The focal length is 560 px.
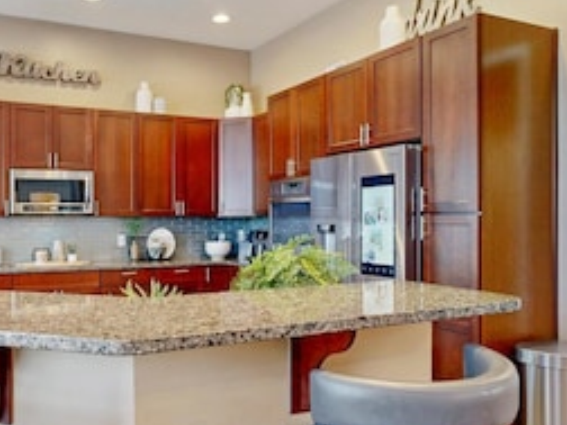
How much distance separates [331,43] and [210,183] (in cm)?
174

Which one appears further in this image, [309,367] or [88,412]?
[309,367]

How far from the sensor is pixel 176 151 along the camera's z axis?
5389 millimetres

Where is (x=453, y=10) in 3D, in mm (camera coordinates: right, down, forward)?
(1060, -1313, 3848)

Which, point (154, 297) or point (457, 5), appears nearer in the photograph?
point (154, 297)

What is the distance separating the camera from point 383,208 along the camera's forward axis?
11.6ft

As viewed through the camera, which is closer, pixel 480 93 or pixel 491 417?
pixel 491 417

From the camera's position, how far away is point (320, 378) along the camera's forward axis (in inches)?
48.7

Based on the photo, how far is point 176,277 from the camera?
5.18m

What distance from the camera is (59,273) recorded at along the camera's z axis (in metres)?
4.49

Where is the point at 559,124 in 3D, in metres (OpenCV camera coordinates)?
(1.48, -0.48, 3.36)

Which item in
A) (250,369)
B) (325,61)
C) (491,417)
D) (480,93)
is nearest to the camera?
(491,417)

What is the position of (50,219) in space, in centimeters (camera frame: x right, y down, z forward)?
(-221, 6, 501)

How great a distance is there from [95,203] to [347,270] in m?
3.45

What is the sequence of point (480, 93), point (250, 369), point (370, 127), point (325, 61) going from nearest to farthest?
point (250, 369) < point (480, 93) < point (370, 127) < point (325, 61)

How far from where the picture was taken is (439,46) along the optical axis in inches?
129

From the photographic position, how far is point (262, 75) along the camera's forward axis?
6024 millimetres

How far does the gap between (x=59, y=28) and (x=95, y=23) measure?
1.13 ft

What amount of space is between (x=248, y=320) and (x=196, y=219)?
468 cm

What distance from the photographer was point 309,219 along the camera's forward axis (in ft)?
14.9

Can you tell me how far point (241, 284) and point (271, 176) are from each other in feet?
10.4

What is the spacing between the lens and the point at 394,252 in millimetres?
3379

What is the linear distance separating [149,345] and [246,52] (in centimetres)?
552
